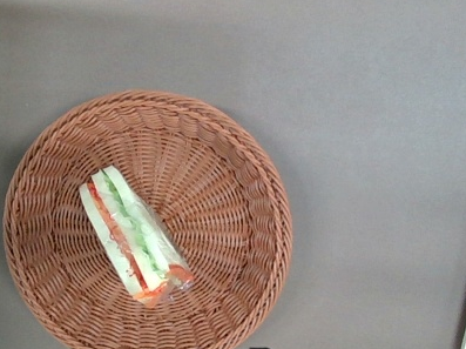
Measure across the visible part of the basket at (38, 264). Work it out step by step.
Physical span ≈ 29.2 cm
Edges: (4, 232), (291, 232)
Apparent span = 291 − 4 = 287 px
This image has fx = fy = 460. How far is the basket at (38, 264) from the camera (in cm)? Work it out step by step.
Distance from the camera = focal length × physical span / apparent span = 460 × 29.2 / 287 = 46.8 cm
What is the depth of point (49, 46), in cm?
48.6
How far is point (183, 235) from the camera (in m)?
0.498
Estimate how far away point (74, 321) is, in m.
0.501
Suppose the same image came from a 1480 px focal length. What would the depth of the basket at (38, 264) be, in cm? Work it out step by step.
Distance from the camera = focal length × physical span / apparent span = 1480 × 29.2 / 287 = 150.6 cm
